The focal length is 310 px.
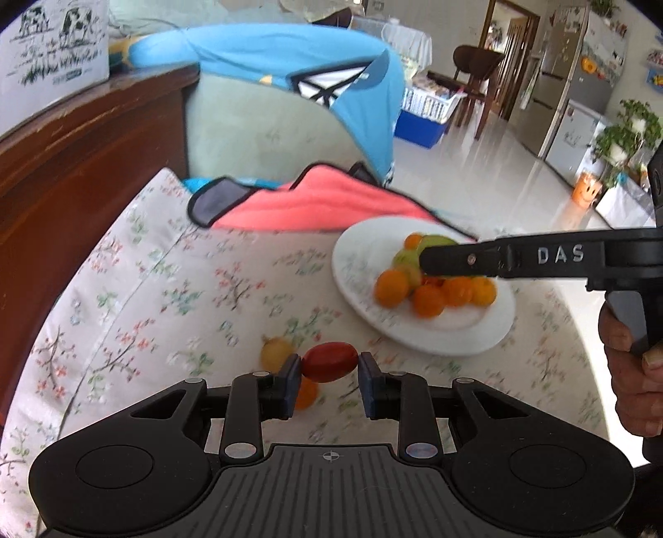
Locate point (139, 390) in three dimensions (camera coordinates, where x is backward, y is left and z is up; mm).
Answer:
(-193, 147, -80)

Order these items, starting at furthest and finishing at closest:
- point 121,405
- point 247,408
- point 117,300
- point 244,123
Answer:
point 244,123, point 117,300, point 121,405, point 247,408

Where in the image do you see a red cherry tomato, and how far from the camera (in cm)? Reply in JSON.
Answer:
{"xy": [330, 360], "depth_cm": 13.7}

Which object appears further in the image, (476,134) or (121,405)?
(476,134)

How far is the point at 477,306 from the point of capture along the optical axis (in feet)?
0.98

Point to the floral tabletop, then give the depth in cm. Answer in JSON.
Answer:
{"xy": [166, 298], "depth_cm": 25.8}

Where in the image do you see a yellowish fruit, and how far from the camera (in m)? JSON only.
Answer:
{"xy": [275, 352], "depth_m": 0.217}

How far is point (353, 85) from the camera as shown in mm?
343

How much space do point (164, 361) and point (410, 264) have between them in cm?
23.9

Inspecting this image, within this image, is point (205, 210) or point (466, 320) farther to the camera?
point (205, 210)

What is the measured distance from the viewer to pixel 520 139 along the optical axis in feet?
8.68

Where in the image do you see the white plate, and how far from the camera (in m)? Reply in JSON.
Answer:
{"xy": [430, 332], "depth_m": 0.263}

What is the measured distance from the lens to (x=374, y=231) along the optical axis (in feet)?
1.18

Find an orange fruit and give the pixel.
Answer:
(306, 394)

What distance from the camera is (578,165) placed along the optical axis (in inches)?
71.71

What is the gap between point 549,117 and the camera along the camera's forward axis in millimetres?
2084

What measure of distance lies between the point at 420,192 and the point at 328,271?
1.05 metres

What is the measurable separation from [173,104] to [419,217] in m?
0.37

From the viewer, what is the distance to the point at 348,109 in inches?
14.40

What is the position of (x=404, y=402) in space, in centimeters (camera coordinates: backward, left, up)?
(-8.3, -2.1, -3.3)

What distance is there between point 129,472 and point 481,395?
0.10 m

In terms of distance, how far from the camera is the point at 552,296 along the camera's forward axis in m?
0.35
